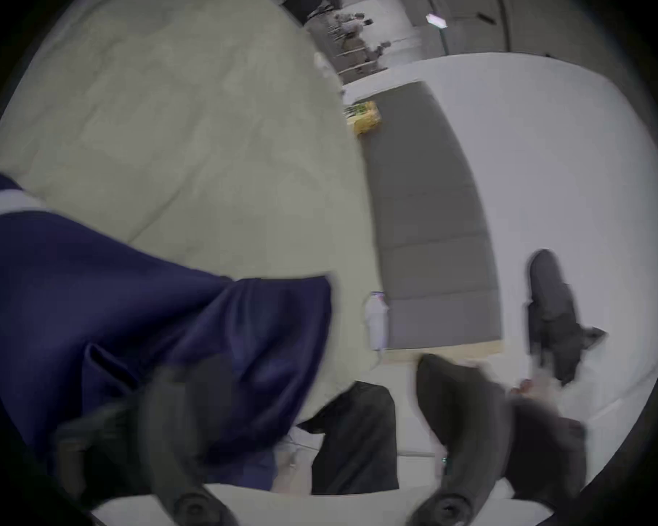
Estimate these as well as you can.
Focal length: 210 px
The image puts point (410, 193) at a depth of 62 cm.
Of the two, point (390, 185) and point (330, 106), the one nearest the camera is point (330, 106).
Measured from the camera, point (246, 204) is 20 cm away.
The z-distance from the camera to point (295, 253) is 27 cm.
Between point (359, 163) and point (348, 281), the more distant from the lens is point (359, 163).
